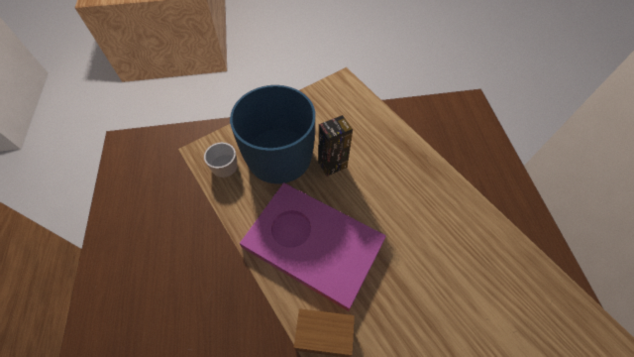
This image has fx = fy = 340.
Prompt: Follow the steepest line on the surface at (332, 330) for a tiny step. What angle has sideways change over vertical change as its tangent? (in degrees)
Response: 90°.

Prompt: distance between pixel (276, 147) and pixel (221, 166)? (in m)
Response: 0.074 metres.

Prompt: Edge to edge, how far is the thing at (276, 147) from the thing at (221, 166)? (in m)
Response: 0.007 metres.

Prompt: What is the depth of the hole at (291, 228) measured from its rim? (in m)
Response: 0.009 metres.

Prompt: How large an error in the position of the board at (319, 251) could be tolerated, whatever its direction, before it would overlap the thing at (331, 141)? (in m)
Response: 0.039 metres.

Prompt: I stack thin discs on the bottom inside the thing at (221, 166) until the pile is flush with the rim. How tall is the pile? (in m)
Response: 0.022 metres.

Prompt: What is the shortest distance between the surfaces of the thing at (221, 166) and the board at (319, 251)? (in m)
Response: 0.064 metres.

